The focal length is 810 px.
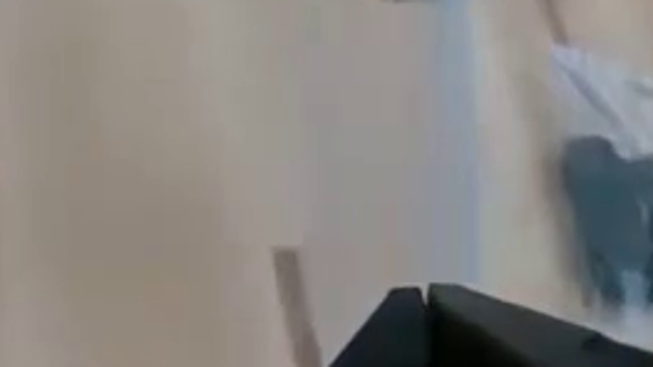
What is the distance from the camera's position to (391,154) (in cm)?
32.9

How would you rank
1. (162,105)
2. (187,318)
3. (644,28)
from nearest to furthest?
(187,318)
(162,105)
(644,28)

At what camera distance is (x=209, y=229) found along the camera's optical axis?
28.6 cm

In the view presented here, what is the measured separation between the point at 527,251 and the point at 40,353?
194mm

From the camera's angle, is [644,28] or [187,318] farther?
[644,28]

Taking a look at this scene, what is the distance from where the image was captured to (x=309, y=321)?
28.7cm

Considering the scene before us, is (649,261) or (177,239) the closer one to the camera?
(177,239)

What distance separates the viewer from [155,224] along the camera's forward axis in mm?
279

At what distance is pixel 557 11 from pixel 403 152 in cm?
13.3

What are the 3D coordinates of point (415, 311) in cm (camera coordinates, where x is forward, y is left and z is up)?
(9.5, -1.1, -1.5)

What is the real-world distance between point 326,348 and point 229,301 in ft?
0.125

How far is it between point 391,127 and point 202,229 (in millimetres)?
94

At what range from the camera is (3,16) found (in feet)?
0.943

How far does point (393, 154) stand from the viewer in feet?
1.078

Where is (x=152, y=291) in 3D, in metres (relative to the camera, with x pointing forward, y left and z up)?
(0.270, 0.058, -0.036)

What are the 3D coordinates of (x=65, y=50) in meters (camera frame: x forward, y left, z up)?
(0.291, 0.094, 0.048)

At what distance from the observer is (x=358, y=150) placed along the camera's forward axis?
0.323 meters

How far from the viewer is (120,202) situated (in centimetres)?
27.7

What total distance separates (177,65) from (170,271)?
0.266ft

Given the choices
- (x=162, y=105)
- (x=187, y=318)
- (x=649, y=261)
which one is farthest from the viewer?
(x=649, y=261)

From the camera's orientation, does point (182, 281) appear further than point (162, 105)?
No

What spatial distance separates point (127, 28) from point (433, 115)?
13.0 cm

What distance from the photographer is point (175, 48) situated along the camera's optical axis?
1.014 ft
